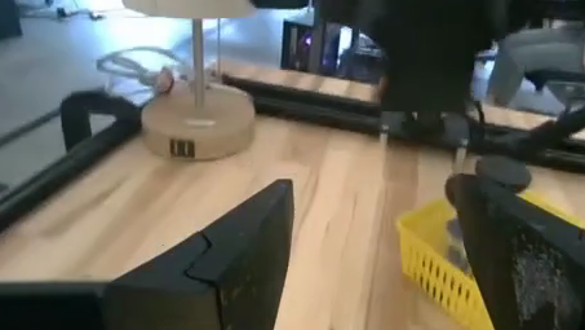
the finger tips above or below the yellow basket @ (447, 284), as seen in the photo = above
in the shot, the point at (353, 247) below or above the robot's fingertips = below
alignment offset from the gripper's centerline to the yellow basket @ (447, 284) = right: 0.070 m, then down: 0.173 m
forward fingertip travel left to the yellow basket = 0.163 m
